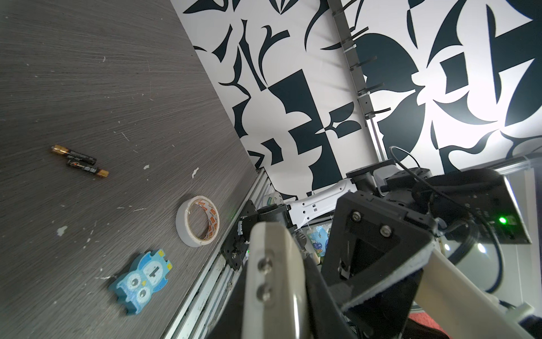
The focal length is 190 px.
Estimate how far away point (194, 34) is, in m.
0.65
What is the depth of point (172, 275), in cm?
31.8
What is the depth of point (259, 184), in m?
0.71
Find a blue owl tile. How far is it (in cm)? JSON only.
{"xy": [136, 285], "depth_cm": 25.3}
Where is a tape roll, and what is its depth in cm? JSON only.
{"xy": [190, 239], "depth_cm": 34.8}
